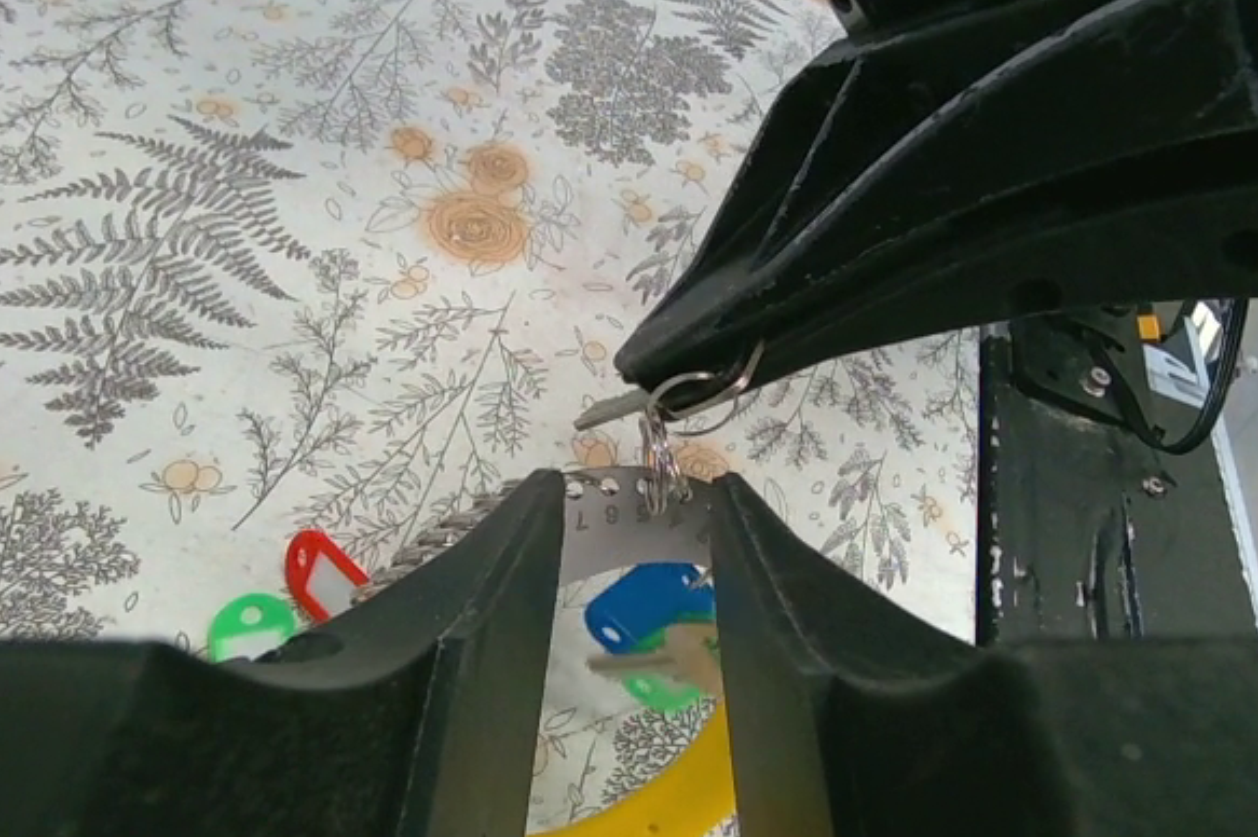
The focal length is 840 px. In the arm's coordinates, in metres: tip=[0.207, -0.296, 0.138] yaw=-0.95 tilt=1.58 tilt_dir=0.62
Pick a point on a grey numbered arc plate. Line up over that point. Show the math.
Grey numbered arc plate: pixel (611, 529)
Where the gripper would land: (598, 550)
Error right in the image: about 0.002 m
Error up in the image: about 0.004 m
Image right, in the arm's axes = (cos(yaw), sin(yaw)) = (cos(-0.95), sin(-0.95)) = (0.582, -0.813)
Image up, in the arm's axes = (-sin(yaw), cos(yaw)) = (0.813, 0.582)
Move = error right * image right + error up * image up = 0.002 * (0.582, -0.813) + 0.004 * (0.813, 0.582) = (0.004, 0.001) m
Goal = tip + move = (0.207, -0.296) + (0.004, 0.001) = (0.211, -0.295) m
Length of the move = sqrt(0.004^2 + 0.001^2) = 0.004 m
Lined up already (within 0.02 m)? 0.004 < 0.02, so yes
